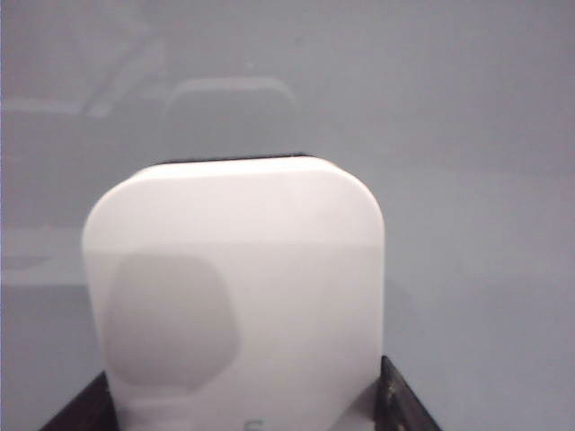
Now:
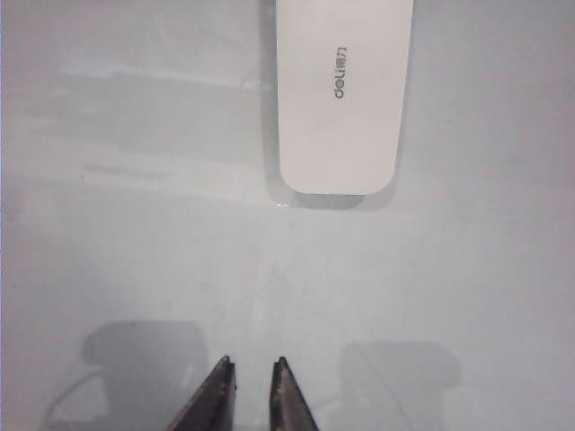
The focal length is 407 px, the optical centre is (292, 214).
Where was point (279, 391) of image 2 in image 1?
on the gripper
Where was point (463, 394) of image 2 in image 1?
out of view
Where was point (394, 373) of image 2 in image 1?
out of view
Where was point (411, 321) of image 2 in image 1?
out of view
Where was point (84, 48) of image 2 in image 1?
out of view
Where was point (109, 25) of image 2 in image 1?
out of view
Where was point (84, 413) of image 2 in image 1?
out of view
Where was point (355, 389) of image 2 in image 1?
out of view
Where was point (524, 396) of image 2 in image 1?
out of view
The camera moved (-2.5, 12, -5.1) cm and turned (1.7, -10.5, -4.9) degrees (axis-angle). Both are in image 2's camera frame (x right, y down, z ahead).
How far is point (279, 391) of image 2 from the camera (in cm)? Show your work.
Match in image 1: it moves with the camera, so can't triangulate
Depth ≈ 8.7 cm
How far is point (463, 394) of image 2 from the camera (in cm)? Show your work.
Match in image 1: out of view, so can't triangulate
Depth ≈ 31.1 cm
